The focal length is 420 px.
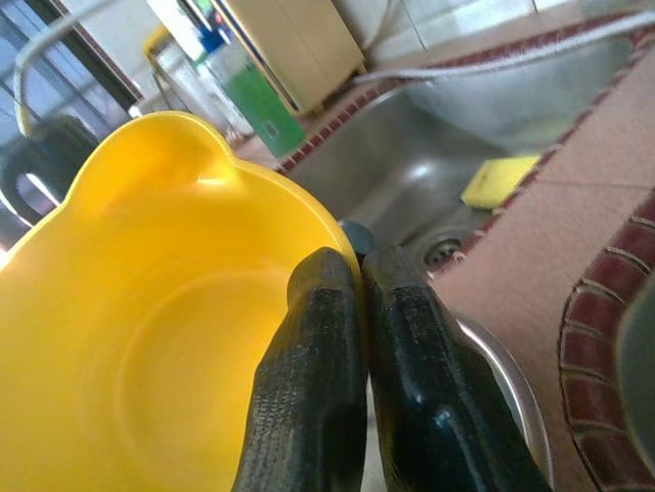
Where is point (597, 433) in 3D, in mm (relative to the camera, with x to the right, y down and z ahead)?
(90, 64, 136)

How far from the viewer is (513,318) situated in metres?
0.18

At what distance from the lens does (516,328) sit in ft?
0.57

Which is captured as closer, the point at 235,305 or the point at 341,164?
the point at 235,305

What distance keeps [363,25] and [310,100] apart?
166mm

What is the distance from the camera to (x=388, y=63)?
0.69m

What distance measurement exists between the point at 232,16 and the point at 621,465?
64.9 cm

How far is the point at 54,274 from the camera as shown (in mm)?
134

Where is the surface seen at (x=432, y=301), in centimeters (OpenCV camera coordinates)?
(1.8, 1.1, 7.0)

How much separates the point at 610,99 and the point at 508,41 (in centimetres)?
22.8

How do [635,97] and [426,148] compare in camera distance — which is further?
[426,148]

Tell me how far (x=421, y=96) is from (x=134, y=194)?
1.653ft

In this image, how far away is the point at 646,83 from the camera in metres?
0.25

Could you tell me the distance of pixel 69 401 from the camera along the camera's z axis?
0.14 meters

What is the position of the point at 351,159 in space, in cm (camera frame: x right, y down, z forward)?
(3.9, -12.3, 63.5)

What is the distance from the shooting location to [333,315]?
0.07 metres

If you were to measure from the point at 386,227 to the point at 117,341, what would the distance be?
0.51 m

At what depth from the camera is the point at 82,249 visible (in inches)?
5.41

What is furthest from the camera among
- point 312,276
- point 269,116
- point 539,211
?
point 269,116

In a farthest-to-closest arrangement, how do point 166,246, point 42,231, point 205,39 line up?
1. point 205,39
2. point 166,246
3. point 42,231

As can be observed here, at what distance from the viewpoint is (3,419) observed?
123 mm

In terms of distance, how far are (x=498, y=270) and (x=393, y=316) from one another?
0.16 metres

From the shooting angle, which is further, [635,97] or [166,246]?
[635,97]
